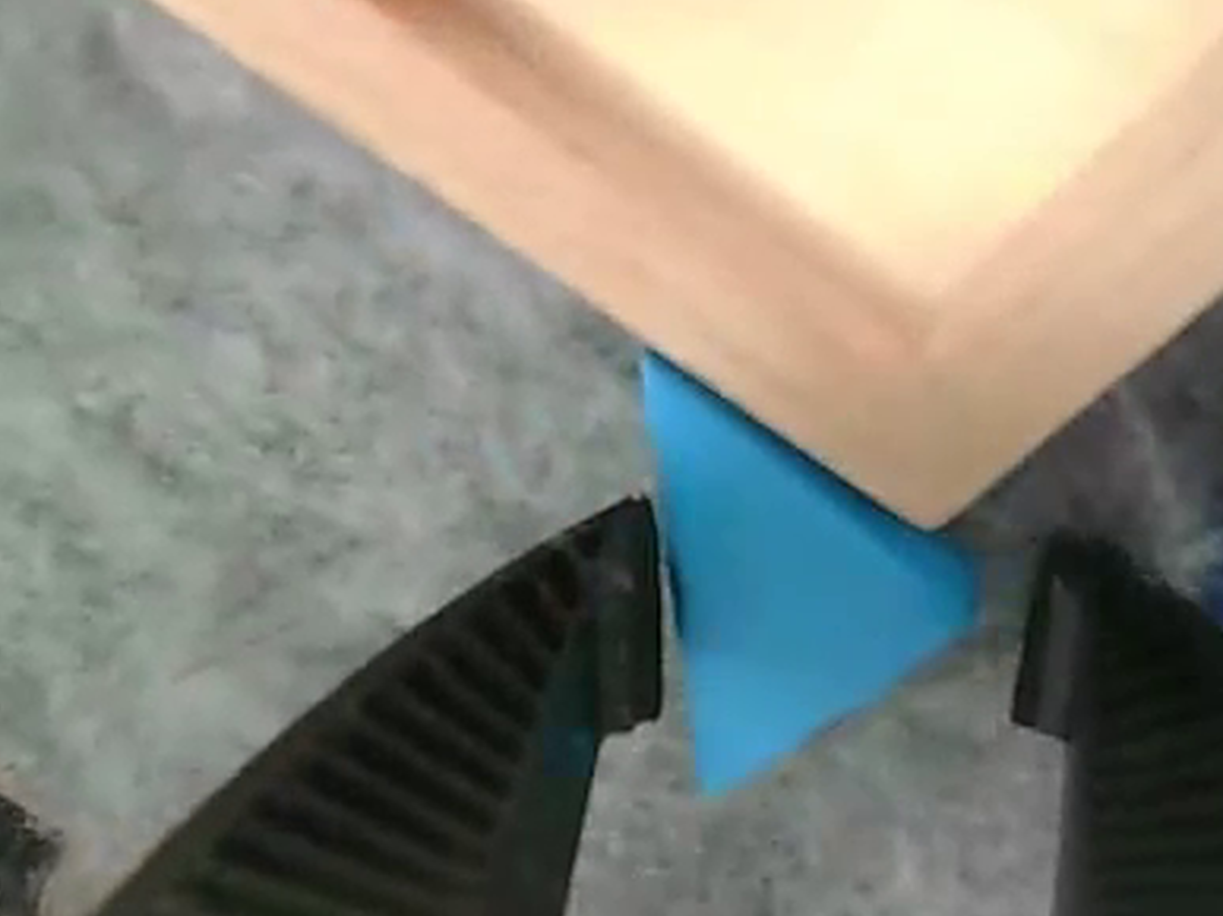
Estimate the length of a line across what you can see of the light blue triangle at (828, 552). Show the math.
True size ≈ 2.4 cm
Edges: (672, 575), (942, 537)
Size in the image = √((942 - 672)² + (575 - 537)²) = 273 px
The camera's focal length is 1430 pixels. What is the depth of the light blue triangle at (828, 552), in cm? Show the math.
Distance = focal length · true size / size in the image = 1430 · 2.4 / 273 = 12.6 cm
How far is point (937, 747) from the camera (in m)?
0.14
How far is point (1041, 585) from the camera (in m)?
0.12
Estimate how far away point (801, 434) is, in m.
0.11
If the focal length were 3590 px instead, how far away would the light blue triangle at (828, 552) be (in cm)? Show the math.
Distance = focal length · true size / size in the image = 3590 · 2.4 / 273 = 31.6 cm
